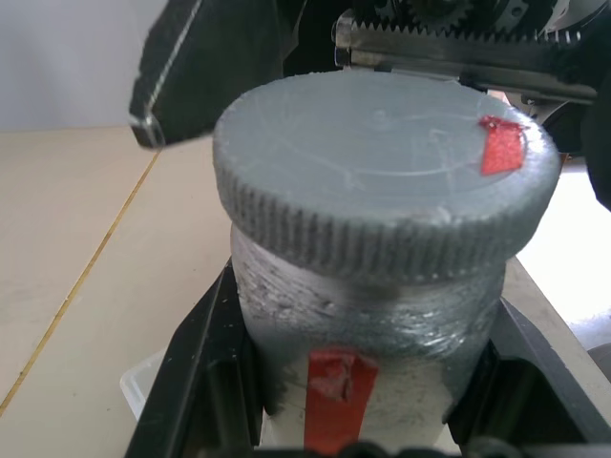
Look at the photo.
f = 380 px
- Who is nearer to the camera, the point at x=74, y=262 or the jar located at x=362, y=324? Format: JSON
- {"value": "jar located at x=362, y=324"}
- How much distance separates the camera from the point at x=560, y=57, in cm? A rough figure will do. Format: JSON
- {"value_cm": 8}
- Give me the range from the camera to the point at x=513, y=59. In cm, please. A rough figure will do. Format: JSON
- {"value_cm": 8}
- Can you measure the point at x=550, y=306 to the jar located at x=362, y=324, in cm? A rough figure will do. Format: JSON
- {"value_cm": 30}
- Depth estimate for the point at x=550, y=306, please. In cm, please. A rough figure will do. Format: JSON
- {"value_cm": 28}
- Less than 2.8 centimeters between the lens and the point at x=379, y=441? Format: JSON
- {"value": false}
